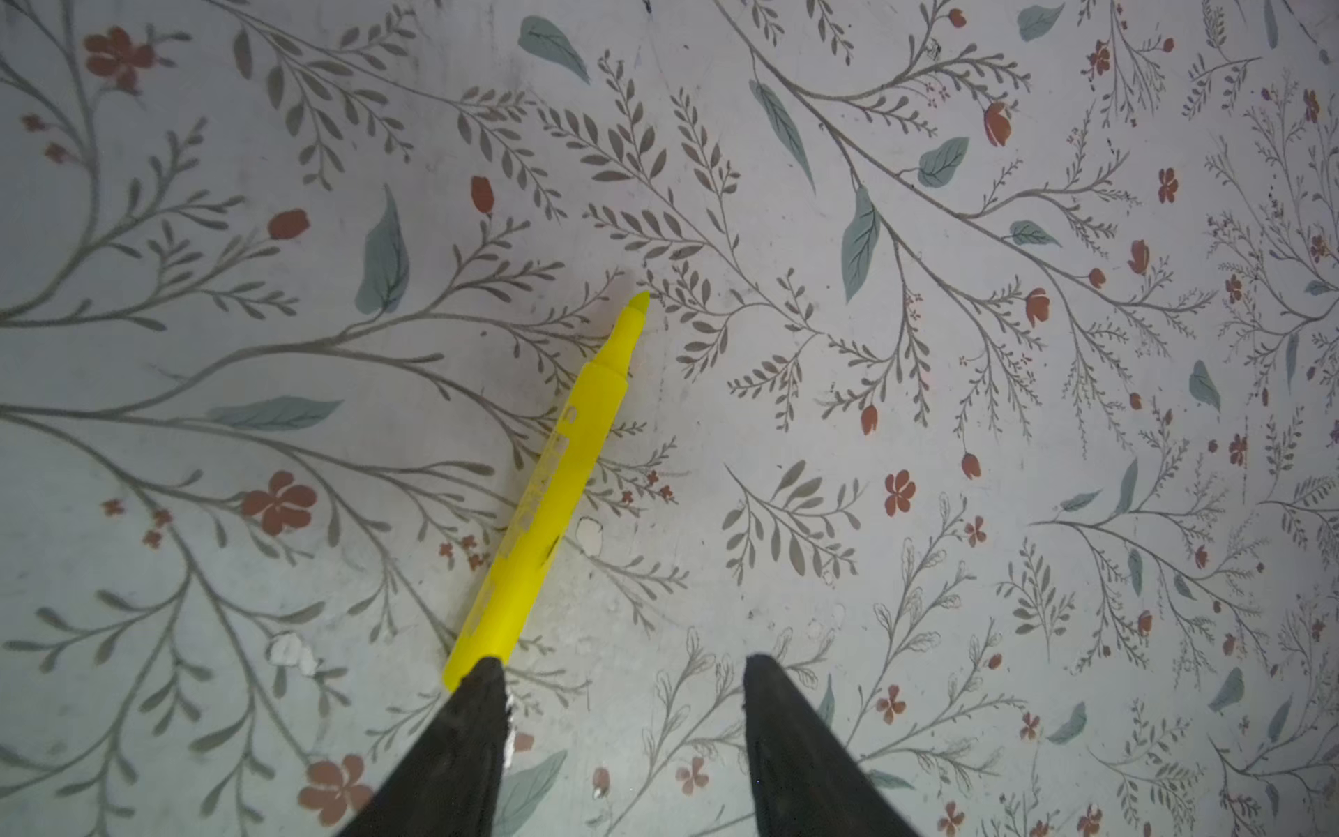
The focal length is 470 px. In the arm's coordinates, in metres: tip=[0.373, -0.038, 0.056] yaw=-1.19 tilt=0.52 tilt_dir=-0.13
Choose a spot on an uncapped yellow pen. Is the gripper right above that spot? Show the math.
Uncapped yellow pen: at (551, 478)
Where the gripper would land: (576, 583)
Error right in the picture ≈ -0.009 m
Error up in the picture ≈ 0.033 m
Picture right, in the arm's axes = (cos(yaw), sin(yaw)) = (cos(-1.19), sin(-1.19)) = (0.372, -0.928)
Picture up, in the arm's axes = (-sin(yaw), cos(yaw)) = (0.928, 0.372)
Move = error right × picture right + error up × picture up = -0.009 × (0.372, -0.928) + 0.033 × (0.928, 0.372) = (0.027, 0.021) m
Goal = tip + move = (0.373, -0.038) + (0.027, 0.021) = (0.400, -0.017) m
Length of the move = √(0.027² + 0.021²) = 0.034 m
Lined up (within 0.02 m)? 0.034 ≥ 0.02, so no
